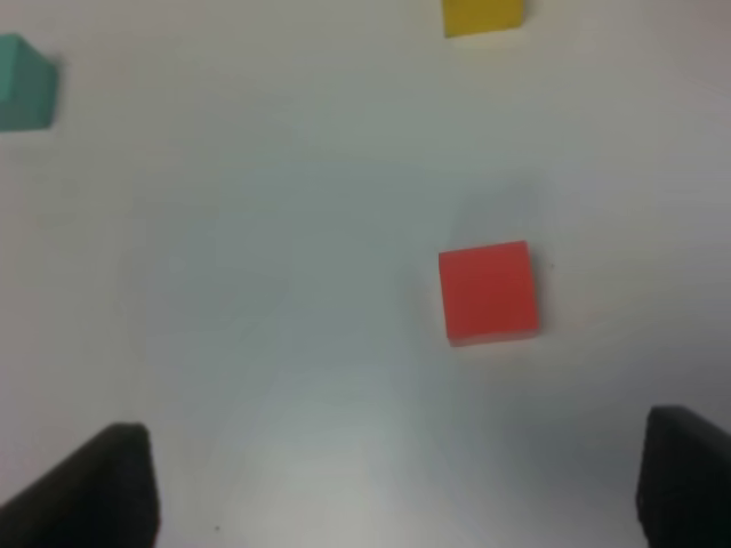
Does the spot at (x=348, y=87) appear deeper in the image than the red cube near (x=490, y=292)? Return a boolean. true
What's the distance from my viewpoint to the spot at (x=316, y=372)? Depth: 34.6 cm.
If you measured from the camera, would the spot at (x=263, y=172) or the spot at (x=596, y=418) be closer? the spot at (x=596, y=418)
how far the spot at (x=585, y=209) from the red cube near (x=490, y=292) It comes to 7.8 cm.
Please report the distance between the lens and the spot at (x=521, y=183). Estimated at 35.5 cm.
